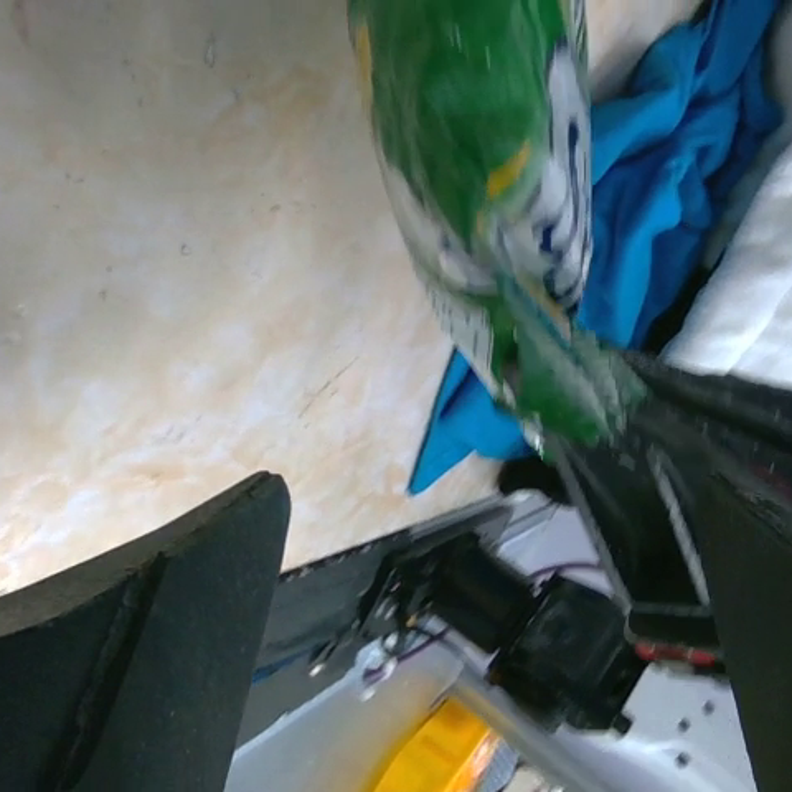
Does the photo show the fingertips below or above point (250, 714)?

above

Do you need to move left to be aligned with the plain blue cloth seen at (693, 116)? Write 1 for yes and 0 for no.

0

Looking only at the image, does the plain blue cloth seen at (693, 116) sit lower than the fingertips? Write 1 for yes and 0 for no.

0

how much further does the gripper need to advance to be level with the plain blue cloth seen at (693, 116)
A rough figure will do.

26 cm

